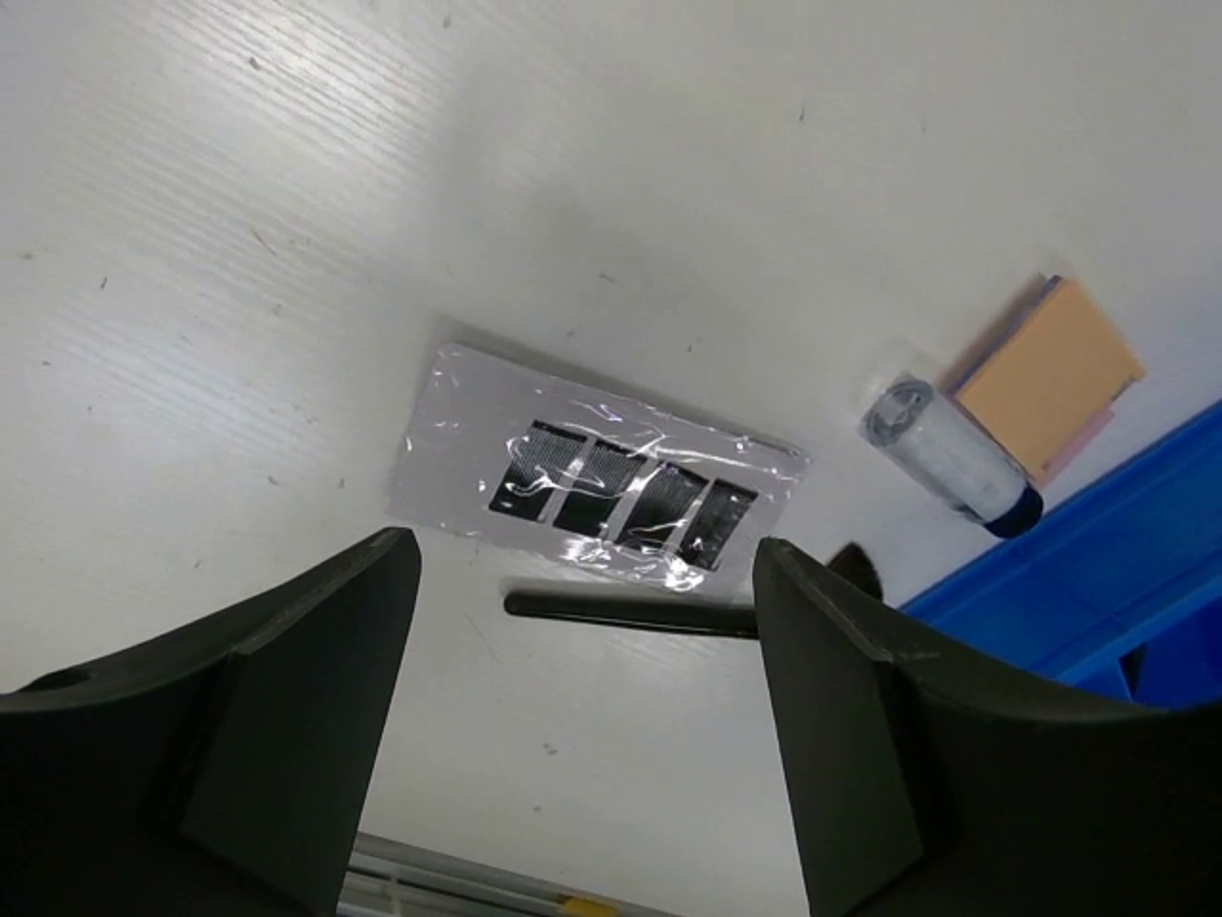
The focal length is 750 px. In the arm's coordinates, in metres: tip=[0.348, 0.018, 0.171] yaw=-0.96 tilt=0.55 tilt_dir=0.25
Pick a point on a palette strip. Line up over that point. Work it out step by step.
Palette strip: at (602, 488)
Where the gripper would land: (510, 364)
Gap right in the picture: about 0.037 m
Gap up in the picture: about -0.057 m
Picture right, in the arm's axes = (cos(yaw), sin(yaw)) = (cos(-0.96), sin(-0.96)) = (0.574, -0.819)
Picture up, in the arm's axes = (-sin(yaw), cos(yaw)) = (0.819, 0.574)
Move = gap right * picture right + gap up * picture up = 0.037 * (0.574, -0.819) + (-0.057) * (0.819, 0.574) = (-0.025, -0.063) m
New position = tip + move = (0.348, 0.018) + (-0.025, -0.063) = (0.323, -0.045) m
Length of the move = sqrt((-0.025)^2 + (-0.063)^2) = 0.068 m
Lined up to begin with (within 0.02 m)? 0.068 >= 0.02, so no
